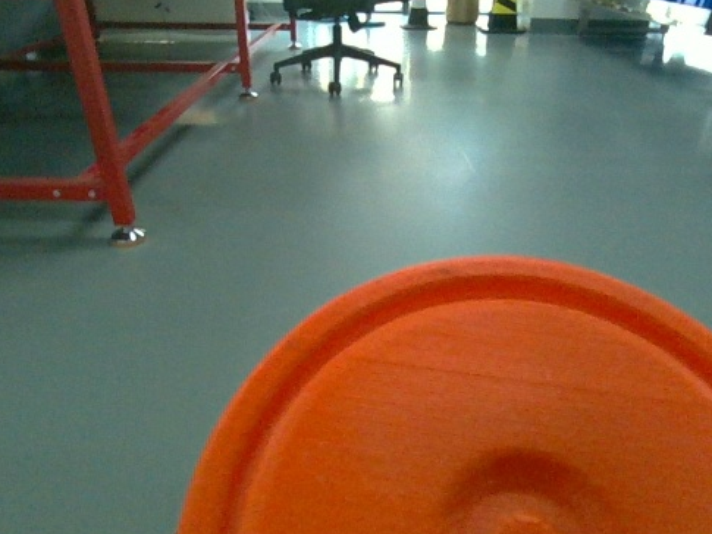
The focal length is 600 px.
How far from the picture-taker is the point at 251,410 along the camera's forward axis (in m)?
0.086

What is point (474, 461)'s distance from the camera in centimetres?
7.9

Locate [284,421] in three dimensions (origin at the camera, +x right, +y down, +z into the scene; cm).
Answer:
(-1.0, 2.2, 8.4)

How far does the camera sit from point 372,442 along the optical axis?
82 mm

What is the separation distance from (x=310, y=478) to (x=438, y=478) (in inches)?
0.69

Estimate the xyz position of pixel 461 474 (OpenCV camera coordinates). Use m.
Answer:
(0.014, 0.028, 0.079)

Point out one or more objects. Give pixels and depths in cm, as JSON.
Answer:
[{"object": "large orange disc", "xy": [517, 461], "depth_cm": 7.9}]

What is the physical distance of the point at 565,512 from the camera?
0.076m

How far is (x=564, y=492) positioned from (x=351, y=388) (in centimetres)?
3.3

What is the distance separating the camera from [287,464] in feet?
0.269

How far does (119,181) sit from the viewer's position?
1.368 meters

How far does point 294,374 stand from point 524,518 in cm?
3.8

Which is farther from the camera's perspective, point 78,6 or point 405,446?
point 78,6

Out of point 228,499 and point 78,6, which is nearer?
point 228,499

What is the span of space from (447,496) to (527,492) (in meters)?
0.011

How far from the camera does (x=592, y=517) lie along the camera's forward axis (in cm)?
7.5

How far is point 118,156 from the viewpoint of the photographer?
1.350 meters
